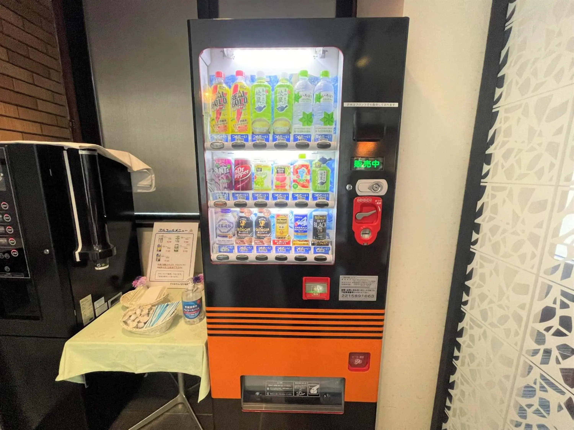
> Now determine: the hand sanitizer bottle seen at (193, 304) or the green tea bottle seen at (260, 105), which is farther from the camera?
The hand sanitizer bottle is the more distant one.
